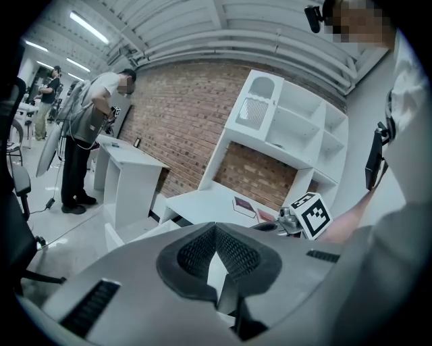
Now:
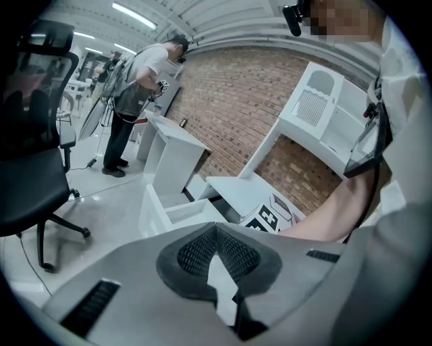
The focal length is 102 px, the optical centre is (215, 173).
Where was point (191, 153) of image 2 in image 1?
[148, 175]
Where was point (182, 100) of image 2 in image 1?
[134, 118]
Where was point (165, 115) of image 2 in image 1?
[118, 136]
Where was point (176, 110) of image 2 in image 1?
[129, 130]
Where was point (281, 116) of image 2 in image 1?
[226, 126]
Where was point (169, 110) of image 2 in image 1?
[121, 130]
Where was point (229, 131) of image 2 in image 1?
[183, 145]
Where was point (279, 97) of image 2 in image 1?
[225, 107]
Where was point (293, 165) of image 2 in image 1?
[247, 167]
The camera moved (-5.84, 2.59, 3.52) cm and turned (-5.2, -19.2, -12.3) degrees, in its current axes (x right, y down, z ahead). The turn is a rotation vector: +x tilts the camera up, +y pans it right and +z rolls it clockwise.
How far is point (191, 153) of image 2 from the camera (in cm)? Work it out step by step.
Same point in image 1: (148, 175)
Lens distortion: too large to triangulate
Depth ≈ 105.1 cm
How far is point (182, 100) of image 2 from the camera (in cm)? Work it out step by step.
Same point in image 1: (134, 118)
Lens distortion: too large to triangulate
Depth ≈ 165.4 cm
